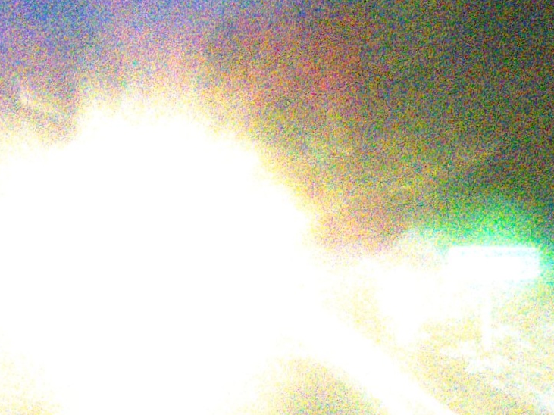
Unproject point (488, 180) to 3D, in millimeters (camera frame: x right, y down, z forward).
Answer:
(2686, -323, 15652)

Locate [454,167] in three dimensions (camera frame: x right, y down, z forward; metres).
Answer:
(2.26, -0.48, 15.69)

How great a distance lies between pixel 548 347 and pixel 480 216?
5.87ft

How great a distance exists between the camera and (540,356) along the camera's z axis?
609 inches

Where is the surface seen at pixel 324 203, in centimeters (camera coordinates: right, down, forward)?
(260, -21, 6661)

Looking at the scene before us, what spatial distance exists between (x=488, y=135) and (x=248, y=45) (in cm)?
5124

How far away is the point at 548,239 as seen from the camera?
15.6m

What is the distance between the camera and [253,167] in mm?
66580

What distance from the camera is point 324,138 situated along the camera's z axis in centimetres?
6654

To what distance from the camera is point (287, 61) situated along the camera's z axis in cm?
6628

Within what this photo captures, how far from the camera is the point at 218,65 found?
66.1 meters

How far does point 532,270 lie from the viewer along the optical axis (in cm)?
1554

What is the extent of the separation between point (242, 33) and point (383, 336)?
49.3 m

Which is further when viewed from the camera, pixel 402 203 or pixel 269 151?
pixel 269 151

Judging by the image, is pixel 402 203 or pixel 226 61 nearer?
pixel 402 203

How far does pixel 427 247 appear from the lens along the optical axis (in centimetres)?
1566

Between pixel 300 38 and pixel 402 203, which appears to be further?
pixel 300 38

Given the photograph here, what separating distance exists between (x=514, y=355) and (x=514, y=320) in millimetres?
427

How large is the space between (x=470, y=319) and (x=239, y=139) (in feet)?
168

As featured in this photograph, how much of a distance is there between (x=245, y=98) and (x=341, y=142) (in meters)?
5.65

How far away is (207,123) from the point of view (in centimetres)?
6628
